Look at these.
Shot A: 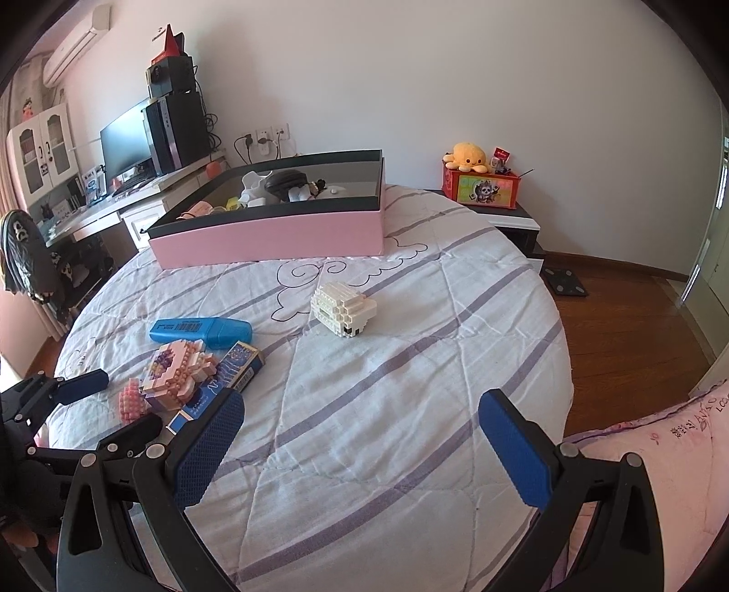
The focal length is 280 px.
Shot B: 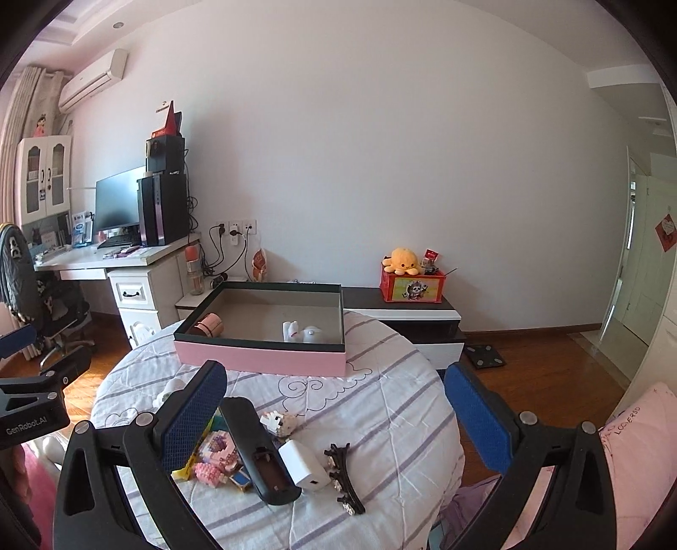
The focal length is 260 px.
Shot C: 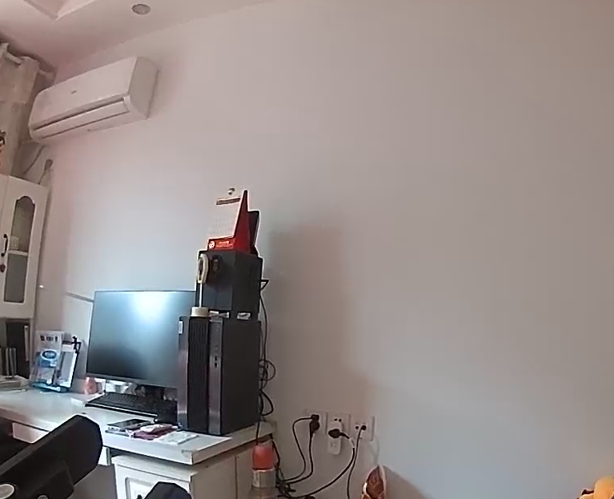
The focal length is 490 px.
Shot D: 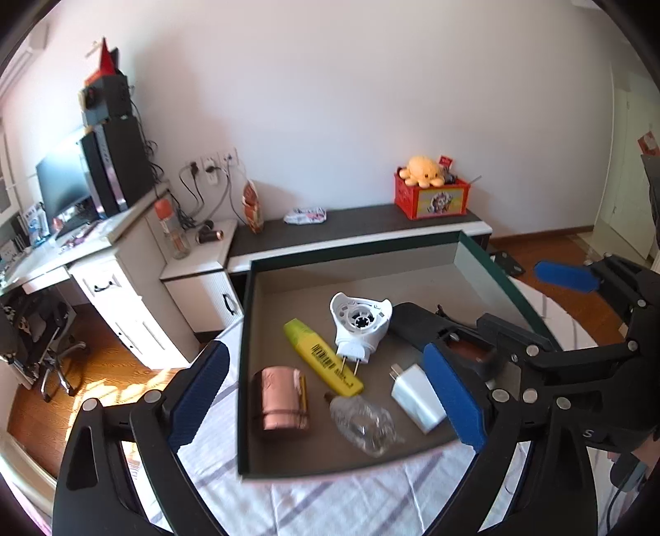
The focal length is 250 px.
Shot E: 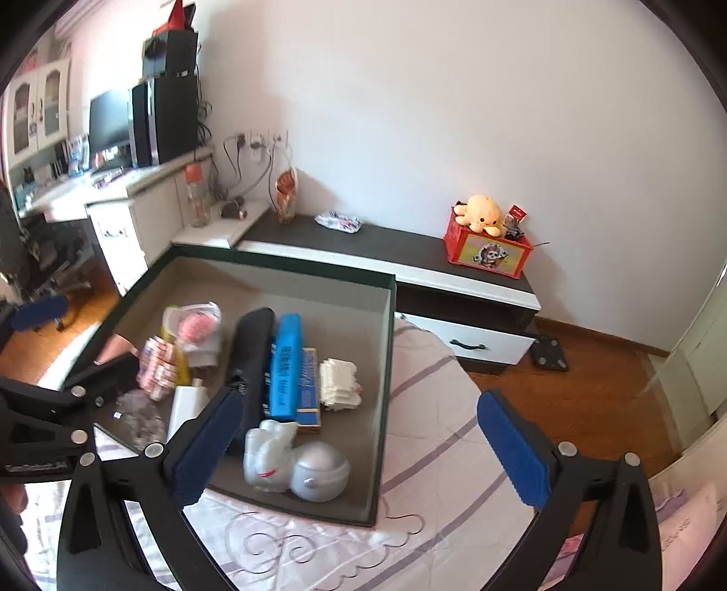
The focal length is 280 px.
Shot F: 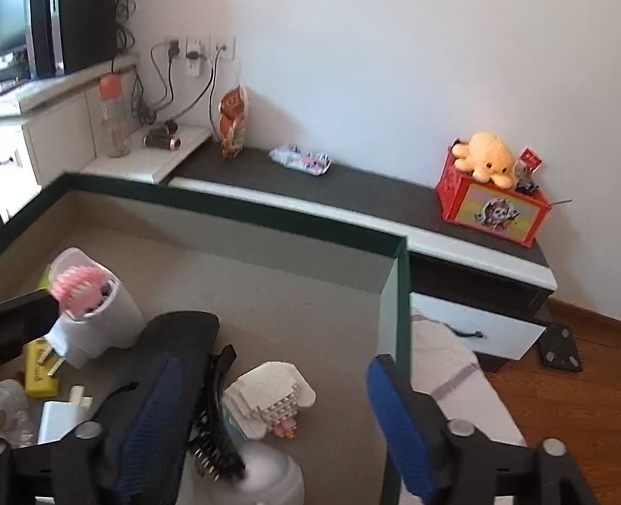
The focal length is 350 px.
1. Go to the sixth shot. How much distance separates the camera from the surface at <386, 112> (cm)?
103.1
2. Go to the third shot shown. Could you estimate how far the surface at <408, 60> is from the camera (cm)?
185.4
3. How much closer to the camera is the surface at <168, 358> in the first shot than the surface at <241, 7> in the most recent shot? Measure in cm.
71.7
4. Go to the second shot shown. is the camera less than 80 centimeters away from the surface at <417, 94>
no
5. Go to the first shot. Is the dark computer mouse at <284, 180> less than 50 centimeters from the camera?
yes
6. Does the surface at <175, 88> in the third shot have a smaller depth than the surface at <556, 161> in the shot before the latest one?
no
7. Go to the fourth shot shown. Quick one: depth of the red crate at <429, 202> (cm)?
105.4
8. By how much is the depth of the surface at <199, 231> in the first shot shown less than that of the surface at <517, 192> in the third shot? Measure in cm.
133.7
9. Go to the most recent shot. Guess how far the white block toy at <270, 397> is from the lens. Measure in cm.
15.7
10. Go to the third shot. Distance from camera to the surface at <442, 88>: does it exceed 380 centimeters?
no
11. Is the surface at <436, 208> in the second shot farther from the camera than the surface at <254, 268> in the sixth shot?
yes
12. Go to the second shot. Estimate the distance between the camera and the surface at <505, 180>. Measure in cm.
130.5
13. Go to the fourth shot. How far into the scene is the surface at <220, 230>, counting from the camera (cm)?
102.9
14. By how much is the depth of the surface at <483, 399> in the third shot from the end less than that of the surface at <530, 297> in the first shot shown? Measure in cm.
13.7
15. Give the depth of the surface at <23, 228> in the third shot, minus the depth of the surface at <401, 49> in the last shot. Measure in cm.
142.5
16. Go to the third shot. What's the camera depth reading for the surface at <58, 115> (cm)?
234.9
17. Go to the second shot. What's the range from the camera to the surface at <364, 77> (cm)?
110.6
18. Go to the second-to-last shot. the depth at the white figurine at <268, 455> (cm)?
15.2
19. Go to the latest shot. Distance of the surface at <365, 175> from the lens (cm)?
112.3
